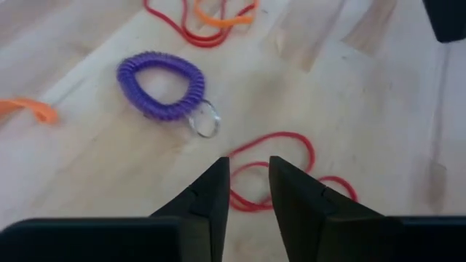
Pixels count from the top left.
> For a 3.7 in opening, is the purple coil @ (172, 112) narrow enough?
Yes.
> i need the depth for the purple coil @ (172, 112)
13.4 cm.
